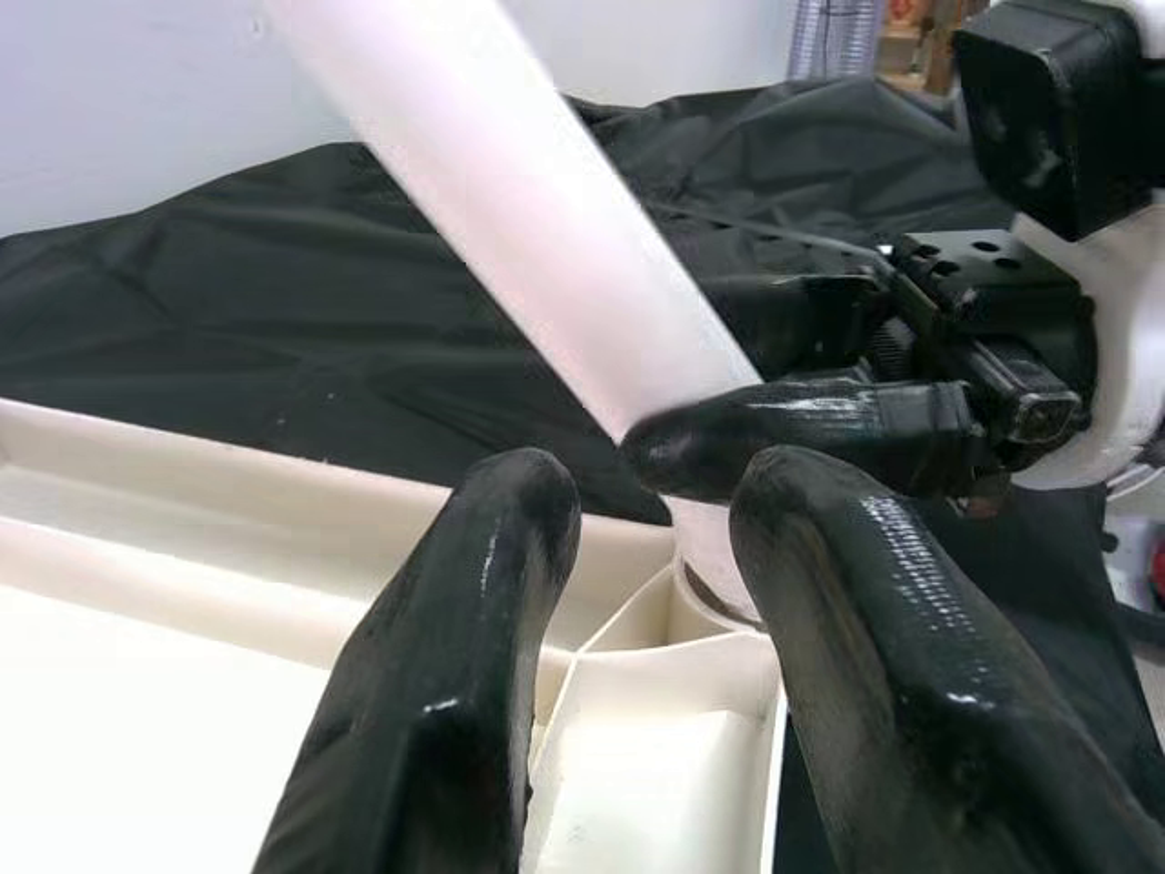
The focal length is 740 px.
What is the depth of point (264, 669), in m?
0.21
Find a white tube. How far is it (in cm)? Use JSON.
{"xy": [596, 323], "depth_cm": 16.3}
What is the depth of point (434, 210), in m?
0.16
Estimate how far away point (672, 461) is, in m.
0.17
